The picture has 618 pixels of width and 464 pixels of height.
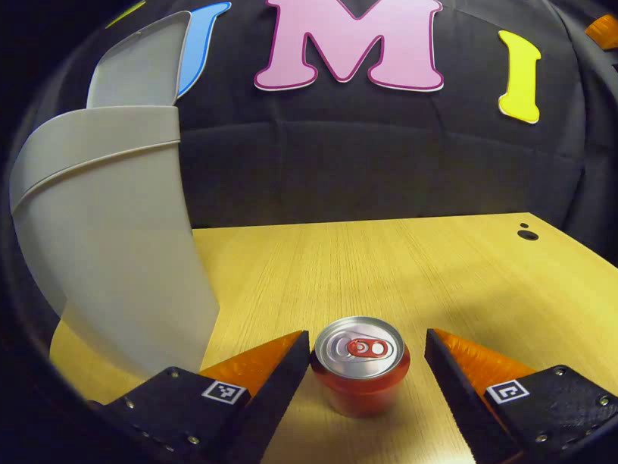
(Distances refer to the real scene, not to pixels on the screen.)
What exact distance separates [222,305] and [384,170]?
0.41 m

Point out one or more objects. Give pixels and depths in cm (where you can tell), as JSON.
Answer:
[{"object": "red pop can", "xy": [359, 368], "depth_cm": 11.8}, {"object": "wooden desktop", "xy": [410, 268], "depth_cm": 36.9}, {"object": "grey garbage bin", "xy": [115, 254]}]

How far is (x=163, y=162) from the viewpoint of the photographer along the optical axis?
0.20 m

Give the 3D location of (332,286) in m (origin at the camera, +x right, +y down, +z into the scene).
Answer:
(0.033, 0.093, 0.353)

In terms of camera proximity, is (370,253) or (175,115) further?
(370,253)

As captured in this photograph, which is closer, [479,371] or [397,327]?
[479,371]

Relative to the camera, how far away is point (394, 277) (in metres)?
0.36

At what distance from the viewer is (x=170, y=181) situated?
21.9cm

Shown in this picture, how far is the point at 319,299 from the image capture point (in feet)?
1.09

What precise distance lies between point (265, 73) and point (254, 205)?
0.32 m

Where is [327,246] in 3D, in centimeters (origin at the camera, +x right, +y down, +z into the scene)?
(3.5, 3.2, 46.4)

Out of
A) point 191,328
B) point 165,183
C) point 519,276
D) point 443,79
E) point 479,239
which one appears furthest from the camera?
point 479,239

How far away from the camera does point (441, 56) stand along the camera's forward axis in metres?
0.30

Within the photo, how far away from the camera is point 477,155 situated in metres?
0.42

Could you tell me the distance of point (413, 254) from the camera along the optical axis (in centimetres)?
40.7

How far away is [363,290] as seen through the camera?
1.111 feet

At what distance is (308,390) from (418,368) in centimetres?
11.8

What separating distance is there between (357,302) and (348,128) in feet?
1.16
